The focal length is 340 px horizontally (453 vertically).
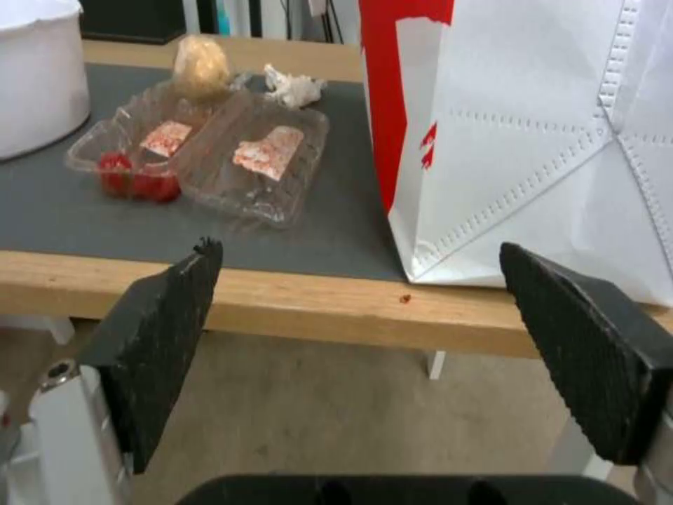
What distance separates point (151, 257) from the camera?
0.273m

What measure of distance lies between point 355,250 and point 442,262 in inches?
2.85

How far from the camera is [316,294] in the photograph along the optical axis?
10.34 inches

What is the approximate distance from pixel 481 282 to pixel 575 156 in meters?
0.094

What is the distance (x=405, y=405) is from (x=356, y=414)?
0.544 ft

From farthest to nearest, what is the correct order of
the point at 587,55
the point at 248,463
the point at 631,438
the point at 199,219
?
the point at 248,463 → the point at 199,219 → the point at 587,55 → the point at 631,438

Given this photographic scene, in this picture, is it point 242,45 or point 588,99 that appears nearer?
point 588,99

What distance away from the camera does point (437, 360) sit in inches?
44.80

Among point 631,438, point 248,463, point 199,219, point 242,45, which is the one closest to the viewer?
point 631,438

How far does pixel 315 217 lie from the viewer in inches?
12.65

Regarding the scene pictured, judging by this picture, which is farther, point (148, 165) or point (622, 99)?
point (148, 165)

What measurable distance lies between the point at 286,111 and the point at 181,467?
906 mm

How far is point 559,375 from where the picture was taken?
0.096 meters

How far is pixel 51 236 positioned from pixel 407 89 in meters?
0.302

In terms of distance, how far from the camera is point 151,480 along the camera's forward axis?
96.7 centimetres

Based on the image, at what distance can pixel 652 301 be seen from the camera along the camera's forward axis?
28.1 cm

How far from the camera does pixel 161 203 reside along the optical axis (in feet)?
1.054

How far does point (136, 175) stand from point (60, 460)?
29.8 cm

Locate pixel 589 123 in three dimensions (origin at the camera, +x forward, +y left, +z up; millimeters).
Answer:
(223, -165, 62)

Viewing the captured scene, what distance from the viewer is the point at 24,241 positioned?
0.280 m

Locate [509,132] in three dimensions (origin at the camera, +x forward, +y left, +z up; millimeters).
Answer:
(232, -117, 59)

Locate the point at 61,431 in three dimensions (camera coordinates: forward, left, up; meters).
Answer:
(0.063, 0.052, -0.025)

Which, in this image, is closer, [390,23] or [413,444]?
[390,23]
